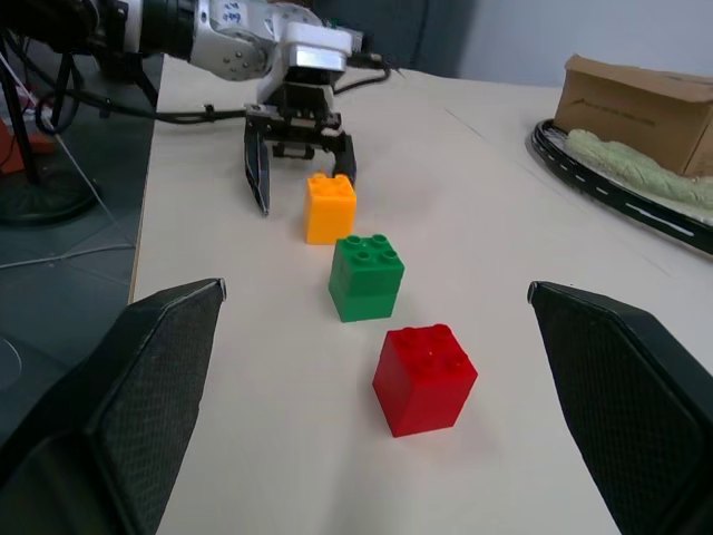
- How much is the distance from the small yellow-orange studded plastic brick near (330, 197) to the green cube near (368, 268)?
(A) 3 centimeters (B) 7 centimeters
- (B)
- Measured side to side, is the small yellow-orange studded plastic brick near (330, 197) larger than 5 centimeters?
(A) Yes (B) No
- (B)
